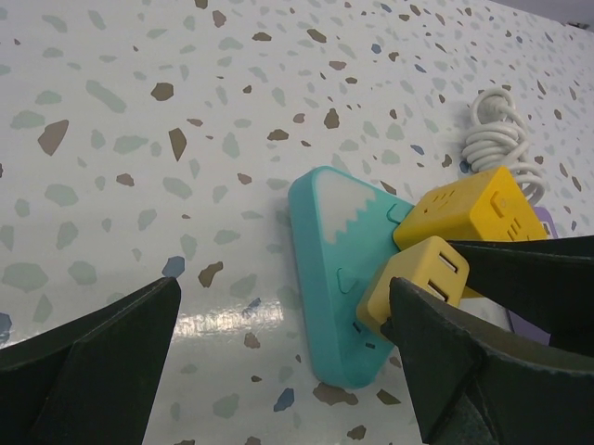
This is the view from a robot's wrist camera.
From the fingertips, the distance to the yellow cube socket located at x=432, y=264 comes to 7 cm.
